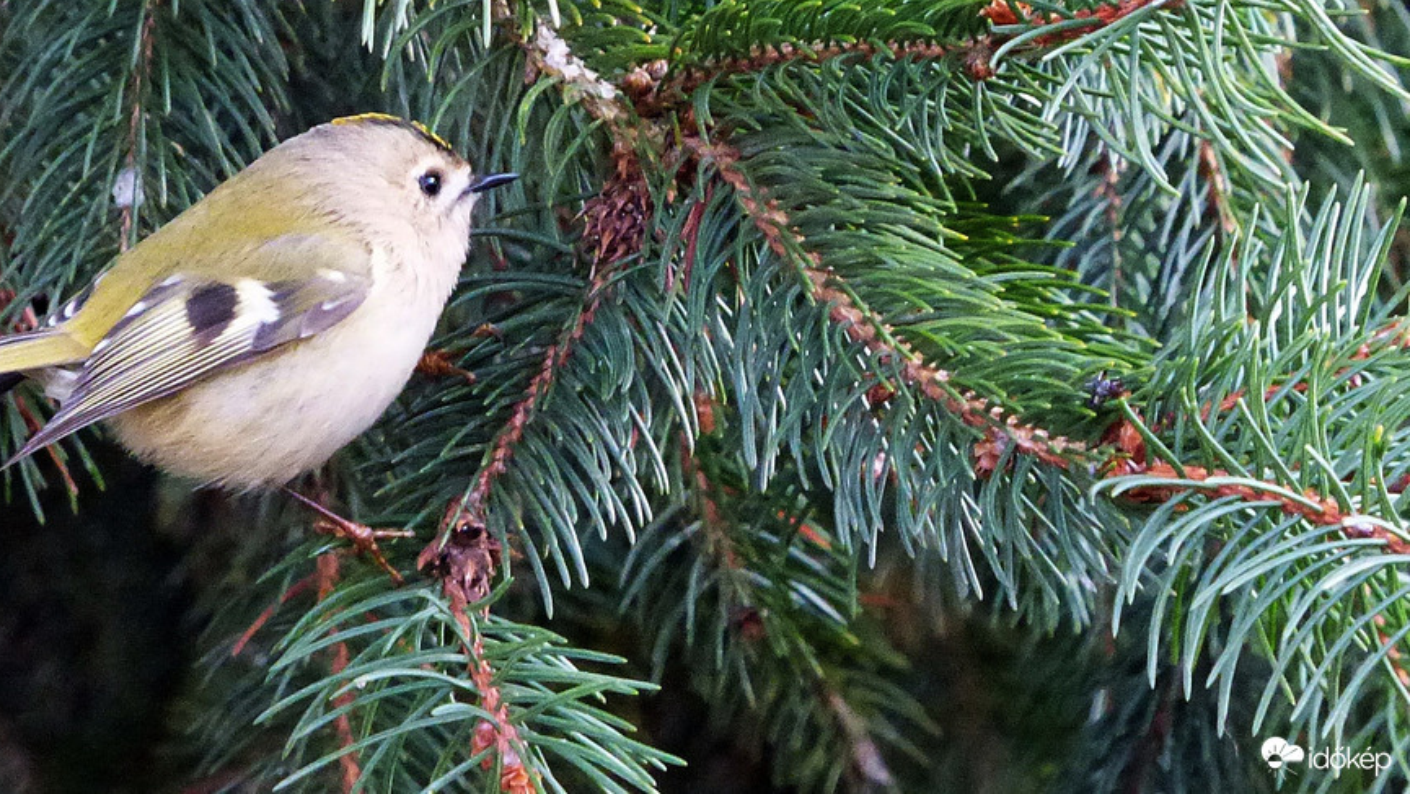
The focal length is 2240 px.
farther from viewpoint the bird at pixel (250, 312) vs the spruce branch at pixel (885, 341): The bird
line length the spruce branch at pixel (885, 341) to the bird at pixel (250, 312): 12.3 centimetres
